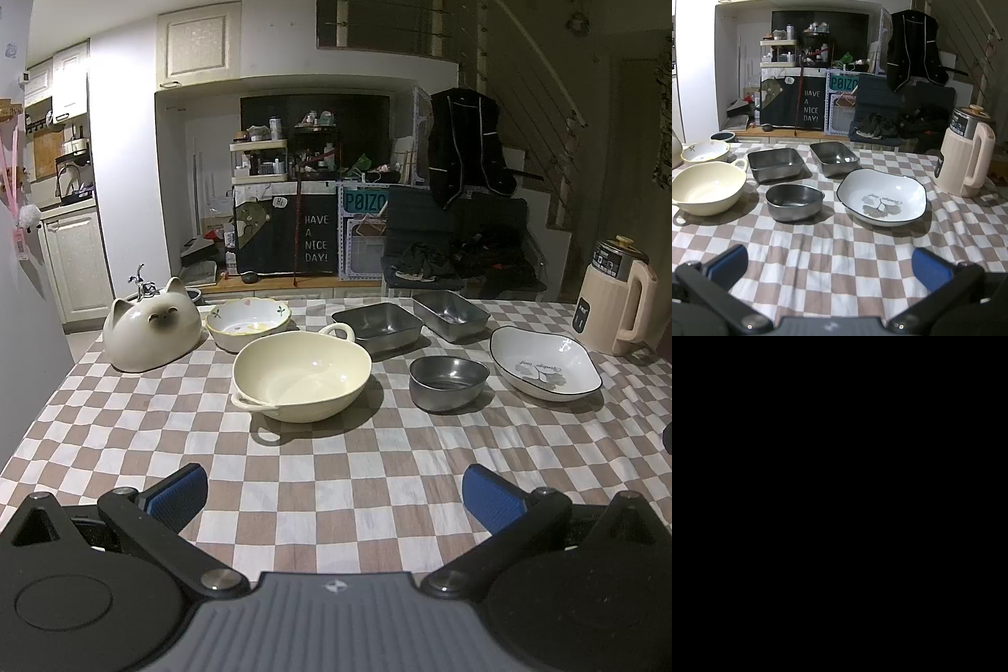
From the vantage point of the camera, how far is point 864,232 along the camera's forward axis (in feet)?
1.557

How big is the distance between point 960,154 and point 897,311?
0.414 meters

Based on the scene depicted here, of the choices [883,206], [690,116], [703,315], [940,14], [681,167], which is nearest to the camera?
[703,315]

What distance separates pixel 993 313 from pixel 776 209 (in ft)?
1.447

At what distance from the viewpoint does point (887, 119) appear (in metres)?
2.001

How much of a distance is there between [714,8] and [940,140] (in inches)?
88.76

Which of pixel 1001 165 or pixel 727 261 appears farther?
pixel 1001 165

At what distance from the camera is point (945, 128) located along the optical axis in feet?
6.667

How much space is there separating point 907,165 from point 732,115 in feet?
7.238

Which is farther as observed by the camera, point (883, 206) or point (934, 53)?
point (934, 53)

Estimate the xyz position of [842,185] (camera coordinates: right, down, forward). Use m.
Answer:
(0.006, 0.038, 0.557)

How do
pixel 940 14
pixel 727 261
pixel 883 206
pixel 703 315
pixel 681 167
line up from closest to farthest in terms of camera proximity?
pixel 703 315
pixel 727 261
pixel 883 206
pixel 681 167
pixel 940 14

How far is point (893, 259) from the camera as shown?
41.6 centimetres

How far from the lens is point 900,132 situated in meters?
1.982

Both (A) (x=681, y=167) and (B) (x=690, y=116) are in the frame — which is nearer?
(A) (x=681, y=167)

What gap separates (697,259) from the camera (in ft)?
1.196

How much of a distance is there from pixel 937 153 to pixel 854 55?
49.20 inches

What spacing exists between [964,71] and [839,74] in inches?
46.02

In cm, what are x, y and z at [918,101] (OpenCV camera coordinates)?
(68.1, -59.1, 209.9)

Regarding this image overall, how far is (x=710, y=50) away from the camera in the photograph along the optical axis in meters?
1.910

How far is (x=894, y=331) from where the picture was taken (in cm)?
5.1

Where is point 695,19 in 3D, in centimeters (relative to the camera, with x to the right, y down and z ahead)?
(-129.2, -140.2, 174.7)

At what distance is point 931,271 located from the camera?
0.106 m
